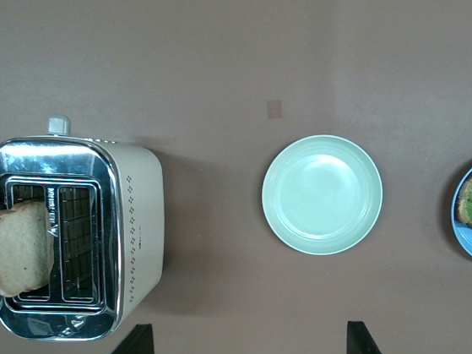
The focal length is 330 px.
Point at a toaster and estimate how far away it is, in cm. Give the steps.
Location: (100, 187)
Edge pixels: (82, 138), (82, 340)
Apparent span = 340 − 138 = 202 px
Actual span ≈ 24.5 cm
Distance from the camera = focal length × actual span ÷ apparent span = 330 × 24.5 ÷ 202 = 40.0 cm
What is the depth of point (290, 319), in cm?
59.2
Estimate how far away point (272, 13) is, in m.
0.524
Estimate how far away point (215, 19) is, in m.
0.523
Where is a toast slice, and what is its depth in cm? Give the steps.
Location: (27, 251)
Edge pixels: (27, 201), (27, 291)
Apparent span = 291 − 201 = 90 px
Actual span ≈ 10.4 cm
Distance from the camera = focal length × actual span ÷ apparent span = 330 × 10.4 ÷ 90 = 38.1 cm
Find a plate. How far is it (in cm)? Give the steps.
Location: (322, 185)
Edge pixels: (262, 195), (382, 195)
Apparent span = 382 − 262 = 120 px
Actual span ≈ 20.0 cm
Distance from the camera = focal length × actual span ÷ apparent span = 330 × 20.0 ÷ 120 = 55.0 cm
